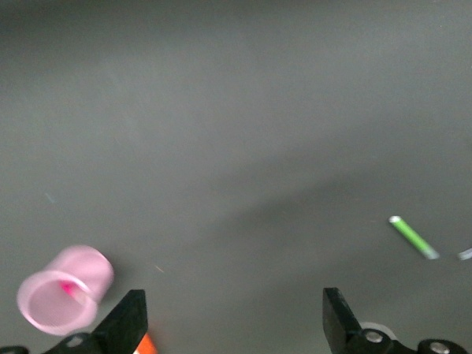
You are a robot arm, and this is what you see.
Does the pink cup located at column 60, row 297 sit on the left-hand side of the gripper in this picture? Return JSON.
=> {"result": true}
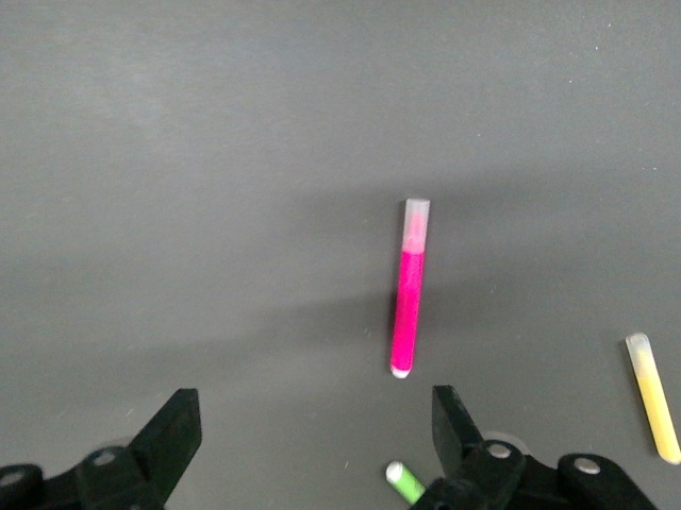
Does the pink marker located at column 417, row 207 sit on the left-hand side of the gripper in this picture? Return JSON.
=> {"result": false}
